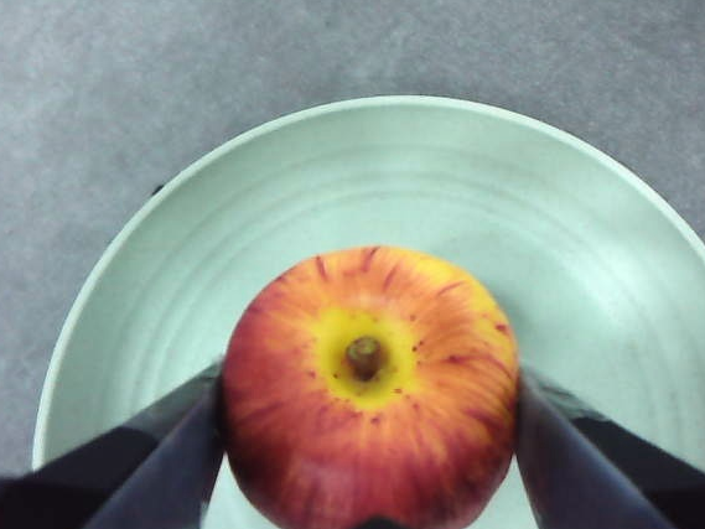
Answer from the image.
what is distance between the plate located at <610, 270> and the point at <620, 150>
Give it in cm. Number only.
4.5
Camera distance of the plate located at <610, 270>? Give it in cm. Number only.
17.0
Distance of the point at <317, 4> relative to the point at <188, 362>? Give it in cm. Number only.
14.0
In this picture, how far from the camera is the point at <620, 150>? Give it in cm. Number only.
18.7
